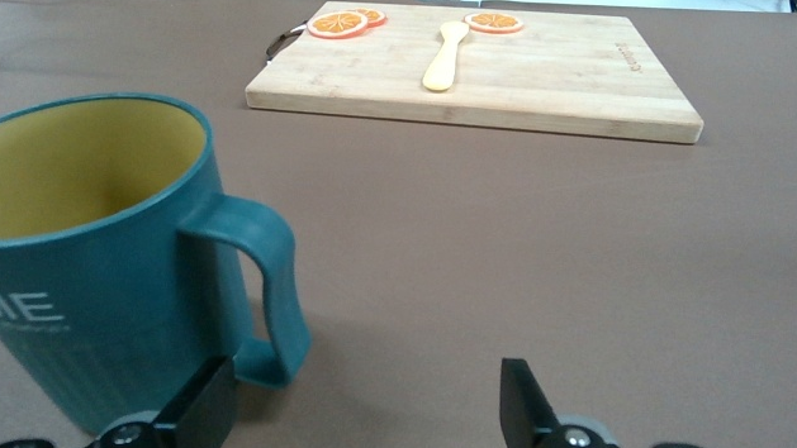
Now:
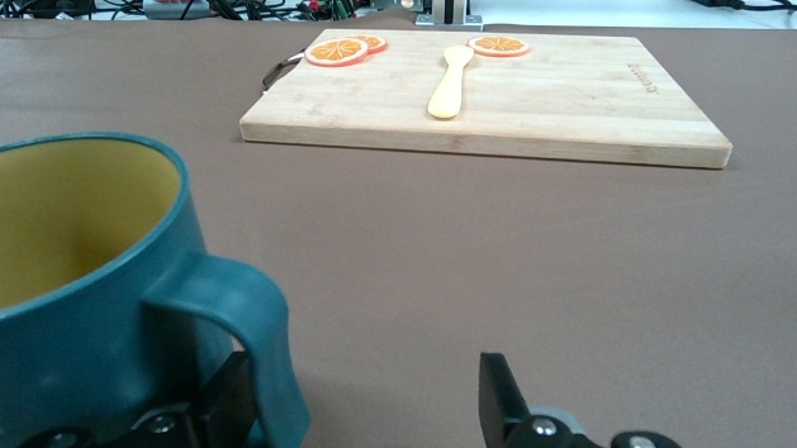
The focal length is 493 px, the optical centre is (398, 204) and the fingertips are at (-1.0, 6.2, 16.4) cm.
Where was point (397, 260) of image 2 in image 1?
[391, 218]
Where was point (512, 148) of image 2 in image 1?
[500, 120]
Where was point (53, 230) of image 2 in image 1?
[89, 176]
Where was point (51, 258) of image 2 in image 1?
[86, 201]
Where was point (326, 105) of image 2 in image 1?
[327, 76]
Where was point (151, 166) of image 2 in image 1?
[178, 123]
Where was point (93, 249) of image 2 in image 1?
[121, 195]
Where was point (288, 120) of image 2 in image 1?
[291, 89]
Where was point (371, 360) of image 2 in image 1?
[364, 301]
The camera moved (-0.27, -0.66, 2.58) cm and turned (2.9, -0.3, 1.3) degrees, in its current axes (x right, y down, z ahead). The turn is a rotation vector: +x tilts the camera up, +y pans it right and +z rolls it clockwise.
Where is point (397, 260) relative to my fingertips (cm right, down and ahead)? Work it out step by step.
Match in image 1: (391, 218)
Lens distortion: small
Without the rotation = (391, 218) rotated by (-2.9, 0.3, -1.3) degrees = (394, 243)
Disparity in y = 243 - 260 = -17 px
Pixels from centre = 243 - 204 = 39 px
Depth = (focal length · move down - pixels from centre · move ahead) / disparity = (493 · (-0.66) - 39 · 2.58) / (-17) = (-325.38 - 100.62) / (-17) = -426 / (-17) = 25.1 cm
Right of the camera = (x - centre x) · depth / focal length = (397 - 398) · 25.1 / 493 = -0.1 cm
Down from the camera = (y - centre y) · depth / focal length = (260 - 204) · 25.1 / 493 = 2.9 cm
Offset = (right, down, depth) - fingertips = (-0.1, 2.9, 25.1) - (-1.0, 6.2, 16.4) = (0.9, -3.3, 8.7) cm
Between the fingers? no
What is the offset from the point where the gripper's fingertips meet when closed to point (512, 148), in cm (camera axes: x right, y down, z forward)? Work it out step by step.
Match in image 1: (500, 120)
Lens distortion: small
Without the rotation = (500, 120) rotated by (-2.9, 0.3, -1.3) degrees = (500, 143)
Disparity in x = 500 - 512 = -12 px
Pixels from centre = 500 - 398 = 102 px
Depth = (focal length · move right - pixels from centre · move ahead) / disparity = (493 · (-0.27) - 102 · 2.58) / (-12) = (-133.11 - 263.16) / (-12) = -396.27 / (-12) = 33.0 cm
Right of the camera = (x - centre x) · depth / focal length = (512 - 398) · 33.0 / 493 = 7.6 cm
Down from the camera = (y - centre y) · depth / focal length = (148 - 204) · 33.0 / 493 = -3.7 cm
Offset = (right, down, depth) - fingertips = (7.6, -3.7, 33.0) - (-1.0, 6.2, 16.4) = (8.6, -9.9, 16.6) cm
Between the fingers? no
